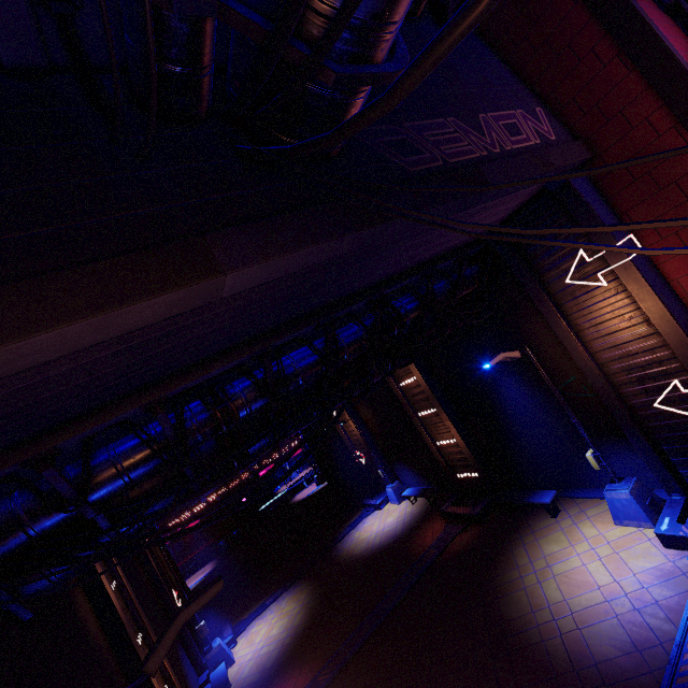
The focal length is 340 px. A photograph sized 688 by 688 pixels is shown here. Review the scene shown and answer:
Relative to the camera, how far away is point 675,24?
926 centimetres

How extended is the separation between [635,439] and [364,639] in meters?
10.7

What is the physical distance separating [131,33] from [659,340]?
11.4 metres

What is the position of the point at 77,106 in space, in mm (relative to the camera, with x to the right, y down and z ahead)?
(-2873, -2560, 3715)

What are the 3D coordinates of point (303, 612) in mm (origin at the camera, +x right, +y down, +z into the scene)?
(-1828, 12164, 15602)

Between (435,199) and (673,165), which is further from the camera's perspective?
(673,165)

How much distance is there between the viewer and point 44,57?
3648 mm

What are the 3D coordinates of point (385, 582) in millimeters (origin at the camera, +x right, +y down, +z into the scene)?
(1703, 9799, 14156)

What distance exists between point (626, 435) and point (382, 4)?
12509 mm

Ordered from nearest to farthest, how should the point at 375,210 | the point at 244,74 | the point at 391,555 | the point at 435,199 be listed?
the point at 375,210 → the point at 244,74 → the point at 435,199 → the point at 391,555

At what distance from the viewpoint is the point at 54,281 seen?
2.80 metres

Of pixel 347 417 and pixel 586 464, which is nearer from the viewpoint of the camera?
pixel 586 464

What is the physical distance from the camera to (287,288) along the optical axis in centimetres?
491

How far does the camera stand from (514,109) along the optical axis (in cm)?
795

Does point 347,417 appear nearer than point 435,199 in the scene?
No

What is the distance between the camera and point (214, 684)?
13023mm

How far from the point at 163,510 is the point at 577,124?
12709mm

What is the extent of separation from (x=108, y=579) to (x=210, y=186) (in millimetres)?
12124

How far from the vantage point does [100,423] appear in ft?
16.5

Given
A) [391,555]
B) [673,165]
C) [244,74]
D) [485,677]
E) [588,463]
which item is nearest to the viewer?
[244,74]

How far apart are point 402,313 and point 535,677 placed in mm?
8862

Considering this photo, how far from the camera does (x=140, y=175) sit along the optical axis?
3627 mm

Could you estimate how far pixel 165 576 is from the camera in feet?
58.3
